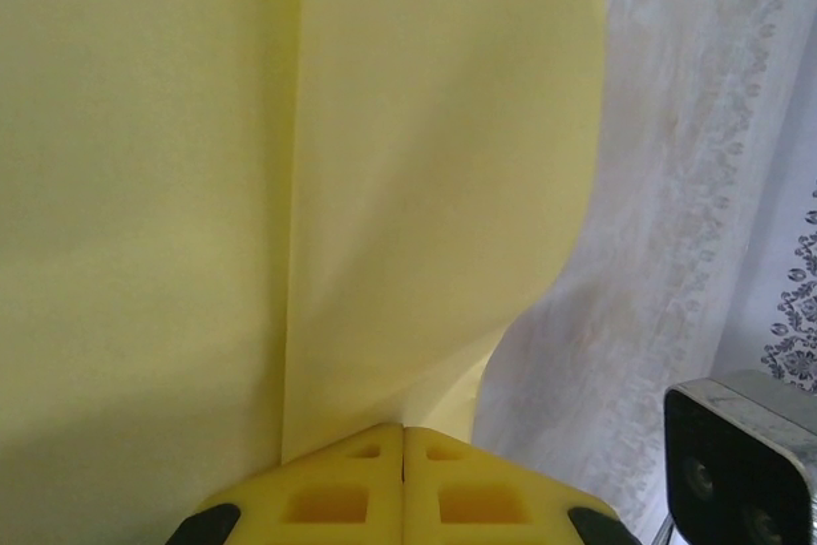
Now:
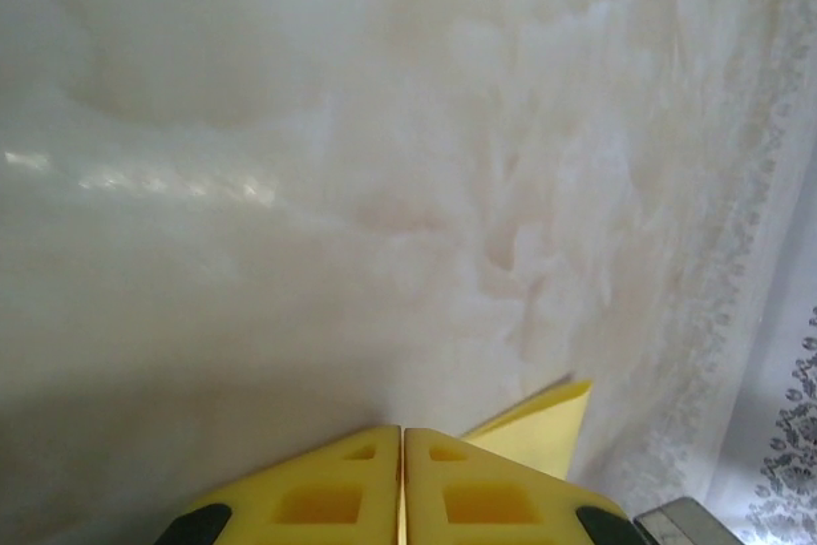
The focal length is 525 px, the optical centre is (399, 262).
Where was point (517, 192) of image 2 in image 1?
out of view
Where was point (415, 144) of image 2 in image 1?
out of view
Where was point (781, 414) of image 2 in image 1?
[767, 349]
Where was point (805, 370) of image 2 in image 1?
[791, 302]
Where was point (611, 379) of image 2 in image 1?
[602, 225]
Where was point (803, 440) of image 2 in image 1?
[788, 375]
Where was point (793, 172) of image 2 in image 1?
[784, 79]
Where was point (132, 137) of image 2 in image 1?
out of view
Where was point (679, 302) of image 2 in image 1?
[675, 165]
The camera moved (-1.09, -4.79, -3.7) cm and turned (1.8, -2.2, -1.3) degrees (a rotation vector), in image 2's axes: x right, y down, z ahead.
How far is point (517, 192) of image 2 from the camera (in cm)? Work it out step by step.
Same point in image 1: out of view, so can't triangulate
Estimated depth ~ 10.8 cm
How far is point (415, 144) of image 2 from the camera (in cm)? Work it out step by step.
Same point in image 1: out of view, so can't triangulate
Estimated depth ~ 8.2 cm
